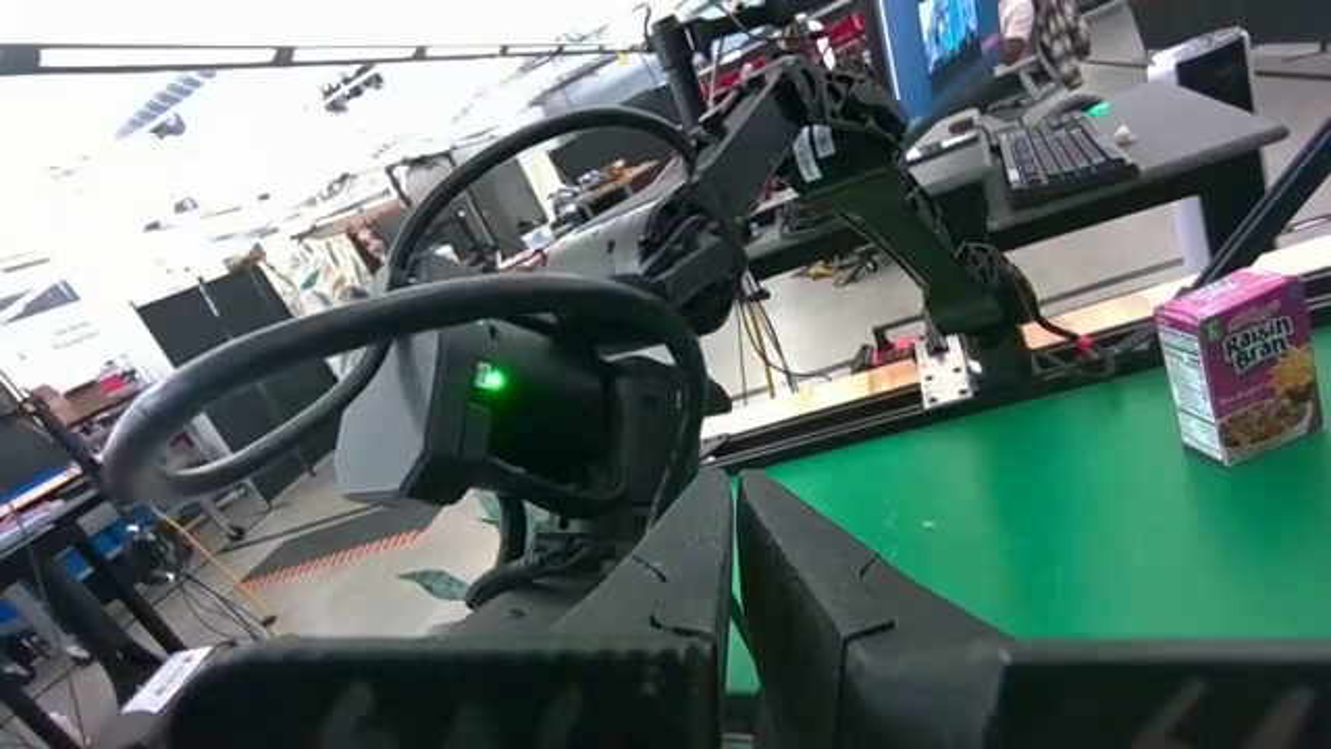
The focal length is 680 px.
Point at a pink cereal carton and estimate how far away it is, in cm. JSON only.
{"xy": [1236, 329], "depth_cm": 44.7}
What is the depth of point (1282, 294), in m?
0.443
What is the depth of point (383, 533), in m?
3.558
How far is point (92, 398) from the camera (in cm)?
423.2
